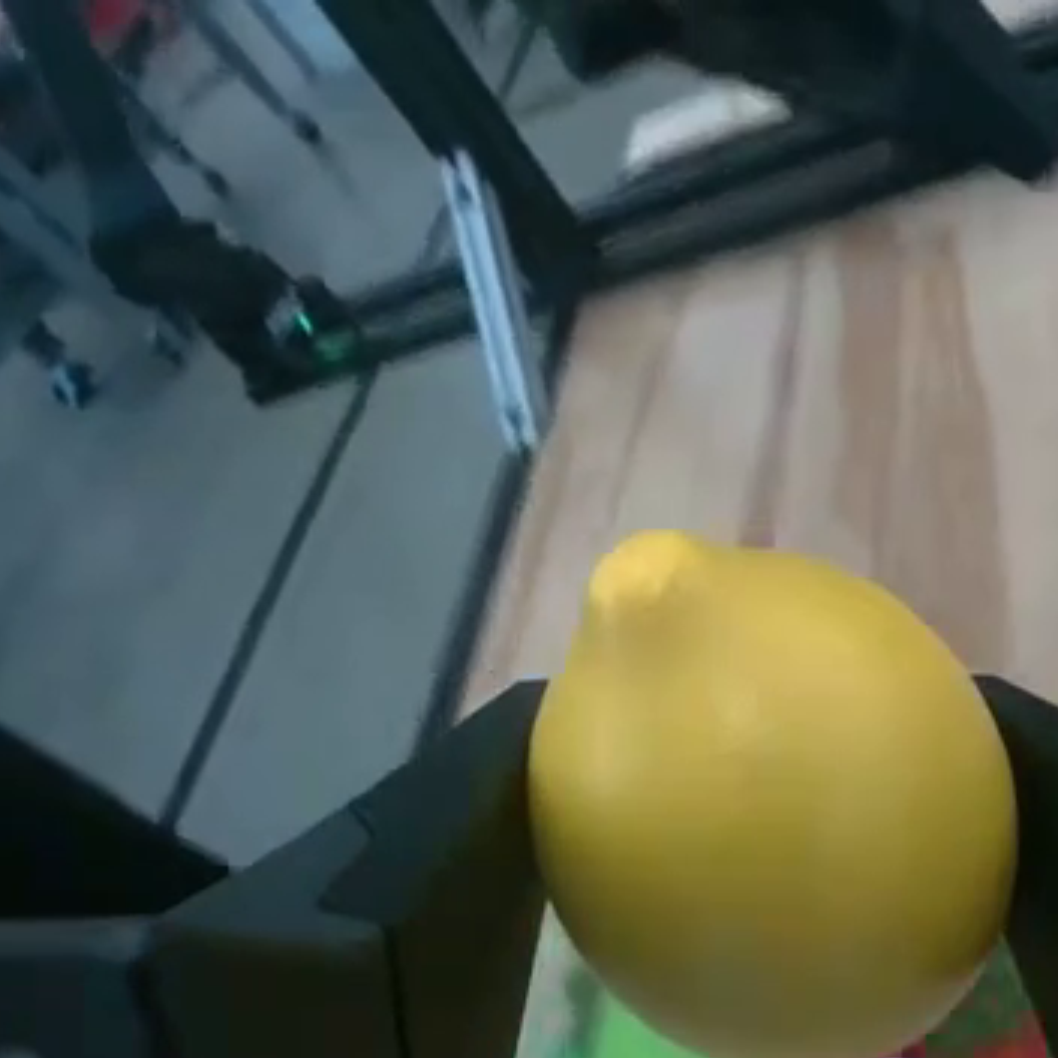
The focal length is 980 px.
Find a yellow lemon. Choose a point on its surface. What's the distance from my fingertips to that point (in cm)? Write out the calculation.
Where the fingertips would meet: pixel (759, 715), depth: about 10.9 cm
Yellow lemon: pixel (770, 798), depth: about 7.5 cm
Forward = object depth - fingertip depth = 7.5 - 10.9 = -3.4 cm
Right of the fingertips: about -0.2 cm
Down from the fingertips: about 0.1 cm
Distance = sqrt(forward^2 + right^2 + down^2) = sqrt((-3.4)^2 + (-0.2)^2 + 0.1^2) = 3.4 cm
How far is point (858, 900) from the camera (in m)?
0.075
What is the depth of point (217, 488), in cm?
251.1
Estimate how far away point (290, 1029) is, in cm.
4.7
